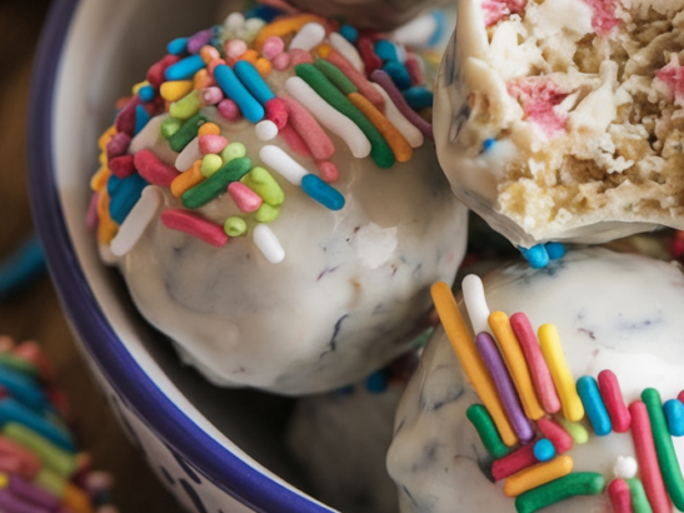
Input: Guess how far the yellow sprinkle seen at (x=470, y=358) is from the lens. Use centimetres. No need to be exact.
Output: 19 centimeters
Input: how long the yellow sprinkle seen at (x=470, y=358) is, in centimetres? No need to be exact.
Output: 2 centimeters
